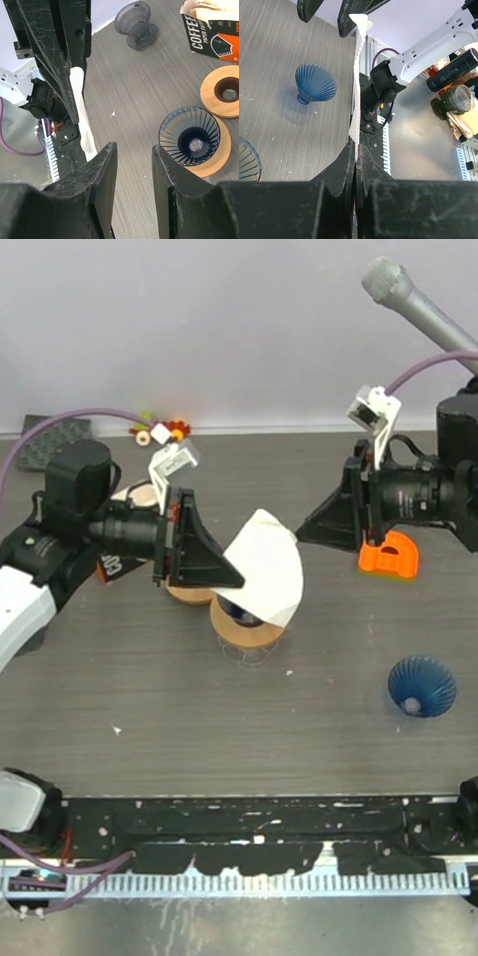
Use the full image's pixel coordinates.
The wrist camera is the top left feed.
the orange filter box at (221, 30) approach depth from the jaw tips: 33 centimetres
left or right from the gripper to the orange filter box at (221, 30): right
